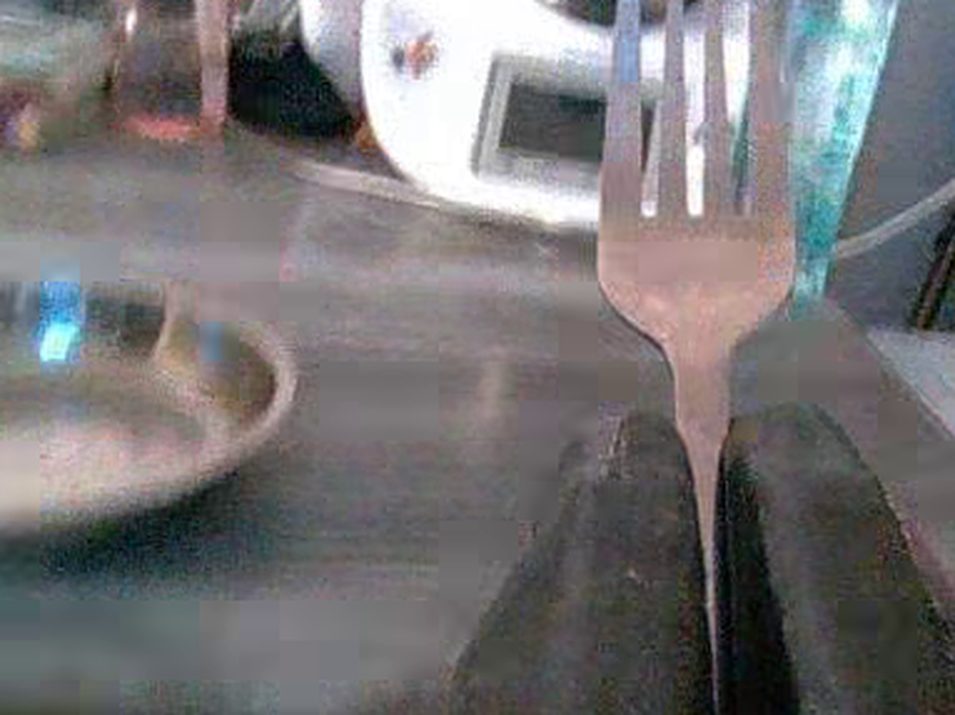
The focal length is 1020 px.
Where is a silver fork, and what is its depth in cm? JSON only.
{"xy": [694, 277], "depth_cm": 12.2}
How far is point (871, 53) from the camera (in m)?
0.522
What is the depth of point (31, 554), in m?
0.279
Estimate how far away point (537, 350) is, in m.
0.474
